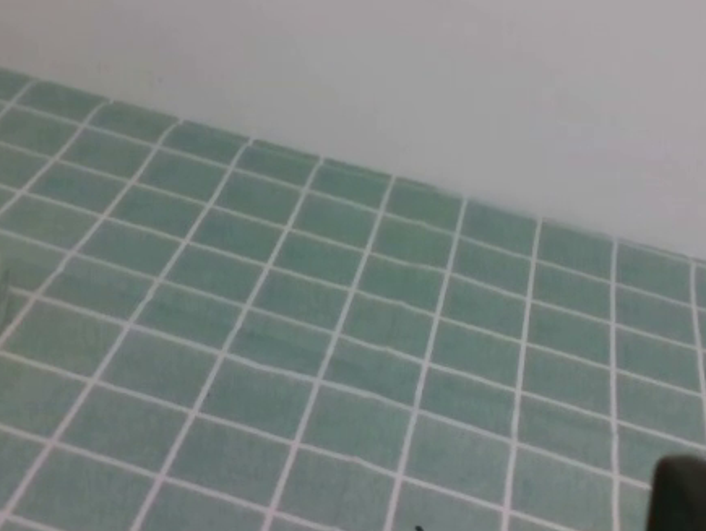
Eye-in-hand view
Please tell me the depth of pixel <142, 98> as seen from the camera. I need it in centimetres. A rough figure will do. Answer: 65
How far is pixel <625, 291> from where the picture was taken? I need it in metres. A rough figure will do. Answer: 0.59
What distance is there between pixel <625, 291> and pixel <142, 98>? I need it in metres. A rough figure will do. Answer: 0.33
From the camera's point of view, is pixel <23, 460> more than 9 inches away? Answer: Yes
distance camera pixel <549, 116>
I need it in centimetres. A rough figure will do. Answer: 59
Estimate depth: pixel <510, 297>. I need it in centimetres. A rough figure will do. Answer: 56
